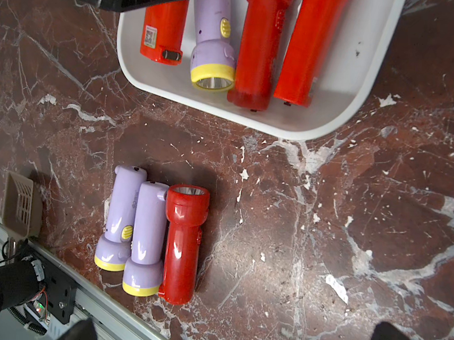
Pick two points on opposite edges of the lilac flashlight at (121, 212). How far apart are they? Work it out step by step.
True span ≈ 12.2 cm
Endpoints: (108, 270), (133, 166)
Span in pixels = √((133 − 108)² + (270 − 166)²) = 107 px
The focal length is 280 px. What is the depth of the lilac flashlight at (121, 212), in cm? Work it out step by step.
Depth = focal length × true span ÷ span in pixels = 280 × 12.2 ÷ 107 = 31.9 cm
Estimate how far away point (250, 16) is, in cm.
24.4
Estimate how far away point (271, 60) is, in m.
0.25
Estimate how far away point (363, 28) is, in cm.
23.3
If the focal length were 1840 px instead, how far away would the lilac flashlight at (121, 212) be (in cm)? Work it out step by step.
Depth = focal length × true span ÷ span in pixels = 1840 × 12.2 ÷ 107 = 209.8 cm
